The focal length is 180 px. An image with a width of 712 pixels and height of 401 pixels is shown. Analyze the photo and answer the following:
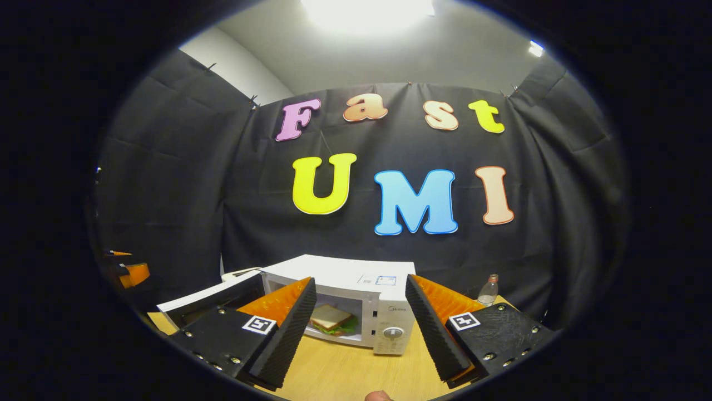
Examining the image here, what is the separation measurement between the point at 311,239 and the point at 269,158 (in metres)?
0.568

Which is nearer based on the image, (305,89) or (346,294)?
(346,294)

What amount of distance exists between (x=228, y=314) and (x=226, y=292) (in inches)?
11.59

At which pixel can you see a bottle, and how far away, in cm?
(487,290), 37.3 cm

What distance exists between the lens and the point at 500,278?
0.546 meters

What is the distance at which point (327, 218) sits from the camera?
0.761 meters

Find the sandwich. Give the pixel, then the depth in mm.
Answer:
[332, 320], 387 mm

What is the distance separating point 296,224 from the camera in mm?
780

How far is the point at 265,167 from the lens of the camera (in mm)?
881

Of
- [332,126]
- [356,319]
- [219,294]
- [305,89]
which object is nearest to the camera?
[219,294]

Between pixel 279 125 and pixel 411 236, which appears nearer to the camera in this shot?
pixel 411 236

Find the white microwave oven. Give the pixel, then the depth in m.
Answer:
(356, 312), 0.432 m

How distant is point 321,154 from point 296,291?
31.57 inches

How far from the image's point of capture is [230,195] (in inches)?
34.88

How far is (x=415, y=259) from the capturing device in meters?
0.666

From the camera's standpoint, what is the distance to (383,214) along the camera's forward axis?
2.369ft

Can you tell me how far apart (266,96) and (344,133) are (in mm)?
1649

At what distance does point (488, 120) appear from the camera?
681mm

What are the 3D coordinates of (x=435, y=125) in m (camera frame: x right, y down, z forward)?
(0.387, -0.445, 0.747)

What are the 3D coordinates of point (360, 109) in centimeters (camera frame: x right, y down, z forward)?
(1.4, -58.2, 84.6)
